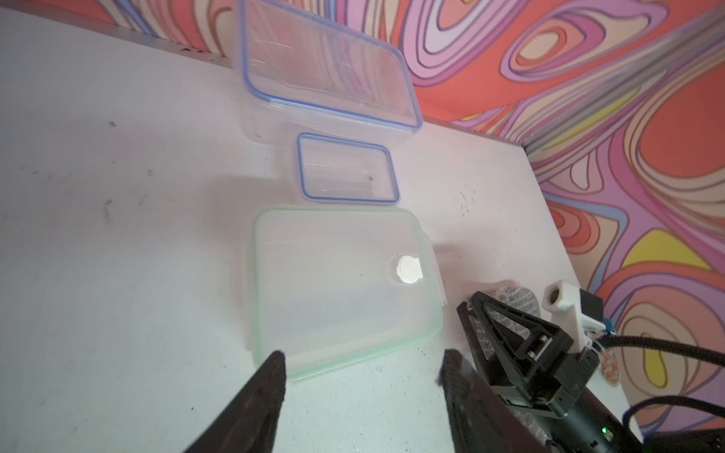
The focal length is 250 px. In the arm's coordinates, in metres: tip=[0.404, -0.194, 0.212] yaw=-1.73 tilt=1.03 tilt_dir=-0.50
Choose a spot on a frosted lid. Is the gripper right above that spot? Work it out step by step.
Frosted lid: at (383, 287)
Spot straight below the gripper: (267, 362)
Offset right in the picture: about 0.093 m
Offset up in the picture: about 0.066 m
Picture right, in the arm's axes = (cos(yaw), sin(yaw)) = (cos(-1.73), sin(-1.73)) = (-0.159, -0.987)
Picture up, in the arm's axes = (-sin(yaw), cos(yaw)) = (0.987, -0.159)
Move = offset right * picture right + offset up * picture up = 0.093 * (-0.159, -0.987) + 0.066 * (0.987, -0.159) = (0.050, -0.102) m
Goal = tip + move = (0.404, -0.194) + (0.050, -0.102) = (0.454, -0.296) m
Length of the move = sqrt(0.050^2 + (-0.102)^2) = 0.114 m
Lined up (within 0.02 m)? 0.114 >= 0.02, so no
